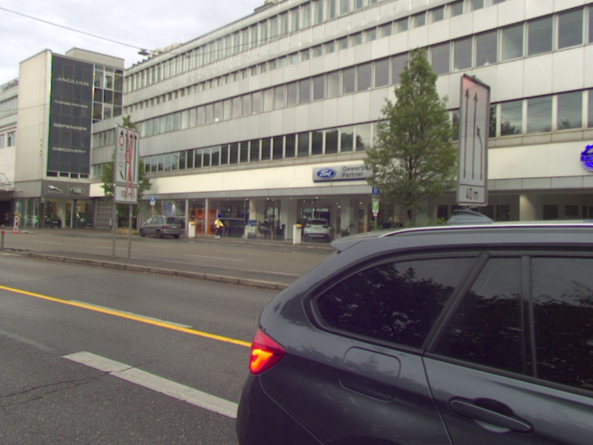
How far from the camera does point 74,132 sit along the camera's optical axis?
192ft

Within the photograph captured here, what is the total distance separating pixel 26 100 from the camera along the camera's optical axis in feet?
195

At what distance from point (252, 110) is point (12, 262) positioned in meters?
26.6

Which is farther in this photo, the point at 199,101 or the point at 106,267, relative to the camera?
the point at 199,101

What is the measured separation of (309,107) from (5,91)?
163 ft

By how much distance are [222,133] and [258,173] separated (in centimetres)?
568

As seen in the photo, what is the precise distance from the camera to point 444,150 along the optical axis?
82.7ft

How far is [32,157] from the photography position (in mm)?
57836

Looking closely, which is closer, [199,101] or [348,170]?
[348,170]

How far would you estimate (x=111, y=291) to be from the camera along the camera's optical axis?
969 cm

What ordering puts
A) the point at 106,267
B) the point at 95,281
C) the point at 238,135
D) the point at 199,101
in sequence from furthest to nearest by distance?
the point at 199,101 > the point at 238,135 > the point at 106,267 > the point at 95,281

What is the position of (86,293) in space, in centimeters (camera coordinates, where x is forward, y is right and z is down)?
(940, -374, 123)

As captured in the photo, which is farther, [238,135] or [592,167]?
[238,135]

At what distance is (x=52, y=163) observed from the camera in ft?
187

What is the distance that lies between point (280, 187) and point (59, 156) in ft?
108

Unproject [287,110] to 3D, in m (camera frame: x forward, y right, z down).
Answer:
(36.46, -0.67, -7.45)

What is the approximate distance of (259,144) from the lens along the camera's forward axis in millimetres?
42906

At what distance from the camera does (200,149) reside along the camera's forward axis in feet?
144

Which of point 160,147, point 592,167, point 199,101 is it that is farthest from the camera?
point 160,147

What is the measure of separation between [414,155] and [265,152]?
20353 millimetres

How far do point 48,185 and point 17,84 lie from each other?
52.1ft

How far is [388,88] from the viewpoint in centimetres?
3048

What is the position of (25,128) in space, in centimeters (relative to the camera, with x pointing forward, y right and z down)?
(5930, -3102, -1036)
